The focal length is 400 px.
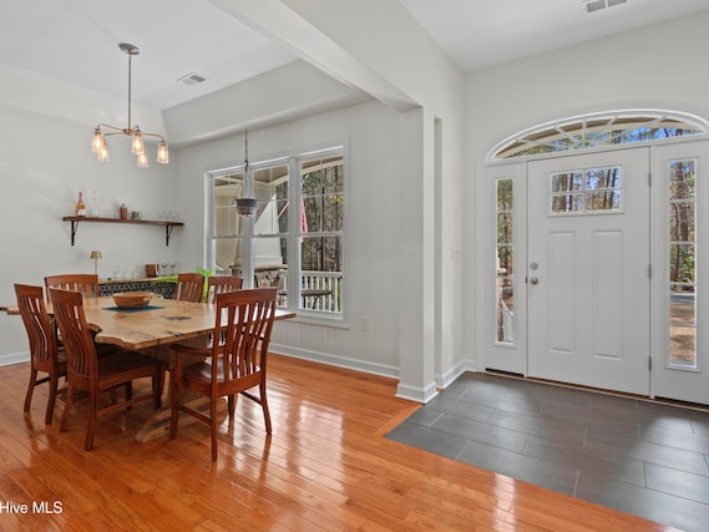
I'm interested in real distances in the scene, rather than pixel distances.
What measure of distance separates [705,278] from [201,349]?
12.6 feet

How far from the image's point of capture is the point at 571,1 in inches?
118

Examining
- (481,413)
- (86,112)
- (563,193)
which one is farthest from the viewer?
(86,112)

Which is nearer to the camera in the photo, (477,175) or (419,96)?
(419,96)

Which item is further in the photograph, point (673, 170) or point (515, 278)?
point (515, 278)

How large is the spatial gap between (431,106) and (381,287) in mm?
1758

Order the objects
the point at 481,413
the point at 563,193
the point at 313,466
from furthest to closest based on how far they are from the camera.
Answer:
the point at 563,193, the point at 481,413, the point at 313,466

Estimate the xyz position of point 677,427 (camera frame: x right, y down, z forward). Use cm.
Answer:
(227, 114, 288)

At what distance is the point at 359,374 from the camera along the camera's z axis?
13.5 ft

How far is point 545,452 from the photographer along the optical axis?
252 cm

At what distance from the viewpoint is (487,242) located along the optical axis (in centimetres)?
410

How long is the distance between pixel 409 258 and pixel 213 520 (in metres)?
2.33

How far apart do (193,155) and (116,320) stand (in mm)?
3718

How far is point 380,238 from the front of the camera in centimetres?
411

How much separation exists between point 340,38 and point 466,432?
8.88 feet

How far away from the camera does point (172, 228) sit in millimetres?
5926

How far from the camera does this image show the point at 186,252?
590 centimetres

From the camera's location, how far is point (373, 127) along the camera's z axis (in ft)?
13.6

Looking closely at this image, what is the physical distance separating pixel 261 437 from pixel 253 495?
25.3 inches

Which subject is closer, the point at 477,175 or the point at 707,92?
the point at 707,92

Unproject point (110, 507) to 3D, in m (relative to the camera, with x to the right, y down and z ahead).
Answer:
(-1.18, 1.17, 1.93)

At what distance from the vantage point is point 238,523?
6.01 ft

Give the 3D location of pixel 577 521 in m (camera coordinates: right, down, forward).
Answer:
(1.03, 1.18, 1.88)
